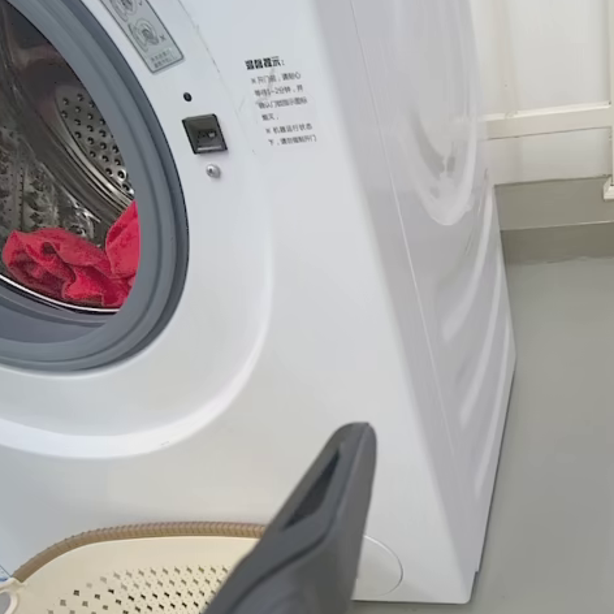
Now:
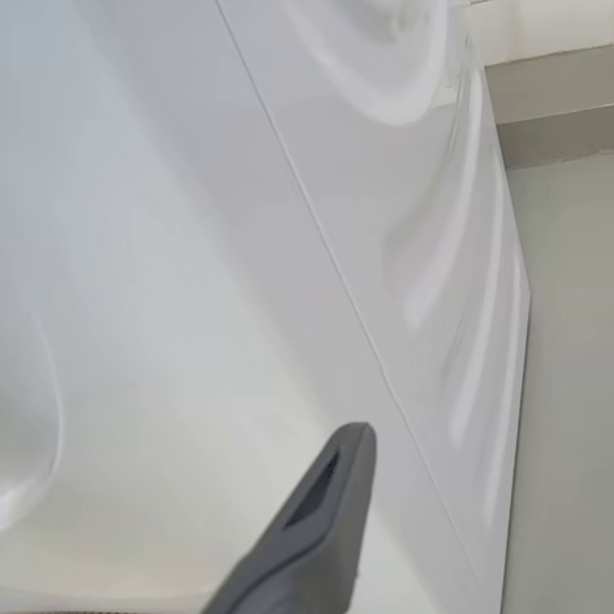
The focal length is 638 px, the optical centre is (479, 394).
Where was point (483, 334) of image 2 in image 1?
[482, 366]
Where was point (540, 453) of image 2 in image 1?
[516, 465]
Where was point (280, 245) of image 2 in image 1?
[397, 272]
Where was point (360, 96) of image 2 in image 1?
[431, 205]
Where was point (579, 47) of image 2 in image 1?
[567, 178]
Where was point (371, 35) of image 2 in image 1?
[438, 173]
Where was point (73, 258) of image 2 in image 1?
[303, 267]
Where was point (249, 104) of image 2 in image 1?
[392, 206]
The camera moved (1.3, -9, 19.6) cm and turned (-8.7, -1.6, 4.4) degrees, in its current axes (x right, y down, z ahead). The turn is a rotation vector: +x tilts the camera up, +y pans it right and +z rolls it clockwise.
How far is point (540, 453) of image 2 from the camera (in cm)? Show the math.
Same point in image 1: (516, 465)
Lens distortion: small
Corrected for the turn = (516, 465) rotated by (8.7, 1.6, -4.4) degrees = (535, 364)
Disparity in y = 364 - 453 = -89 px
Pixels from centre = 364 - 394 = -30 px
Depth = (focal length × move down - pixels from centre × move ahead) / disparity = (638 × (-9) - (-30) × 19.6) / (-89) = (-5742 - (-588)) / (-89) = -5154 / (-89) = 57.9 cm
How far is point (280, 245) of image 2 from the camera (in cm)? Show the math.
Same point in image 1: (397, 272)
Lens distortion: small
Corrected for the turn = (397, 272) rotated by (8.7, 1.6, -4.4) degrees = (399, 175)
Disparity in x = 399 - 280 = 119 px
Pixels from centre = 399 - 479 = -80 px
Depth = (focal length × move right - pixels from centre × move ahead) / disparity = (638 × 1.3 - (-80) × 19.6) / 119 = (829.4 - (-1568)) / 119 = 2397.4 / 119 = 20.1 cm
